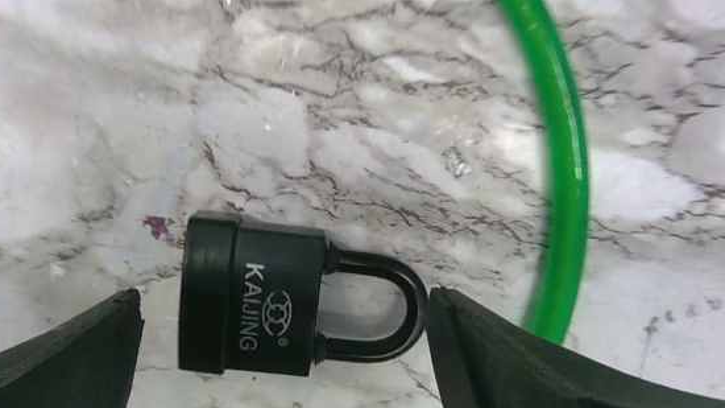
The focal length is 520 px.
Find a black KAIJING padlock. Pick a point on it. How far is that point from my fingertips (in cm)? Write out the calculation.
Where the fingertips would meet: at (286, 302), depth ≈ 14.9 cm
Black KAIJING padlock: at (252, 273), depth ≈ 17.5 cm
Ahead = object depth − fingertip depth = 17.5 − 14.9 = 2.6 cm
Right of the fingertips ≈ -1.3 cm
Down from the fingertips ≈ -0.6 cm
Straight-line distance = √(ahead² + right² + down²) = √(2.6² + (-1.3)² + (-0.6)²) = 3.0 cm
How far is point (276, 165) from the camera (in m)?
0.193
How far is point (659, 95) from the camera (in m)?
0.179
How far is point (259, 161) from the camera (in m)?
0.193
